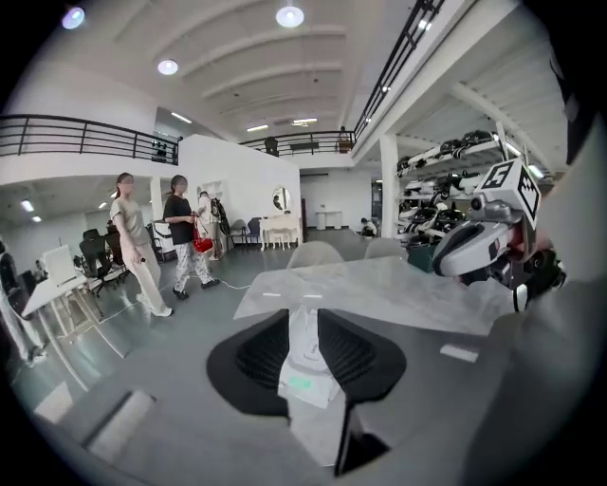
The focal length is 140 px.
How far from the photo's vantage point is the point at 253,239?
3829 millimetres

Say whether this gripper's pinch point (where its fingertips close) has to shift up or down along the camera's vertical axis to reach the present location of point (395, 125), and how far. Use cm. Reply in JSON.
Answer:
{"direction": "up", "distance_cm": 198.5}

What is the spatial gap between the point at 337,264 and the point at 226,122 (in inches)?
353.02

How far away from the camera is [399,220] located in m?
2.315

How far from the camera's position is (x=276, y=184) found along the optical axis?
3.562 metres

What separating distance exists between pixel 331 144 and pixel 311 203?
253.8cm

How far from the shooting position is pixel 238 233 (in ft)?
12.033

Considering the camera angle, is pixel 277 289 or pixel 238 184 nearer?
pixel 277 289

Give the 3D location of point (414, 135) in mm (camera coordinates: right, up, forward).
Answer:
(2578, 2399, 2323)

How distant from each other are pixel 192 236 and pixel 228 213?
2.381 m

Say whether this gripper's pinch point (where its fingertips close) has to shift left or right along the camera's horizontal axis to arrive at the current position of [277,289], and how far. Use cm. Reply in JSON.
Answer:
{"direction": "left", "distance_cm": 10.3}

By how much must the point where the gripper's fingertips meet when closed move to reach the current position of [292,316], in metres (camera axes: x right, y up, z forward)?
(-0.036, -0.164, 0.264)

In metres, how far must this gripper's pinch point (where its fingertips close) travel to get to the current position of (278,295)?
0.406

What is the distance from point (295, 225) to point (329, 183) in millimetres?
3452

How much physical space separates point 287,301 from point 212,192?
425.5 cm

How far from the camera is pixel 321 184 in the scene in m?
5.821

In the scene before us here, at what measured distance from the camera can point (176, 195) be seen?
143.5cm

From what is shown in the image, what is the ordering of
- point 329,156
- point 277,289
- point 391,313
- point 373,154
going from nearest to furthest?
1. point 391,313
2. point 277,289
3. point 373,154
4. point 329,156

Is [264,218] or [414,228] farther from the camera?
[264,218]

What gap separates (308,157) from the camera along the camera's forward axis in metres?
4.491

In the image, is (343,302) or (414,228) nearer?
(343,302)

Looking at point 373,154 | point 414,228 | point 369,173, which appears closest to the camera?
point 414,228

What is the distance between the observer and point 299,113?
5.984 metres

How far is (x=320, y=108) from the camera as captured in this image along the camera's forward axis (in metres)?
5.606

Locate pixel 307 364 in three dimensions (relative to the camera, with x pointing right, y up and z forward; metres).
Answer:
(0.009, -0.218, 0.201)

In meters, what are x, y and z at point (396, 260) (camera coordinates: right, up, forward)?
(0.514, -0.114, 0.691)

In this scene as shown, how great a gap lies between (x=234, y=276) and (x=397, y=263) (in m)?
2.292
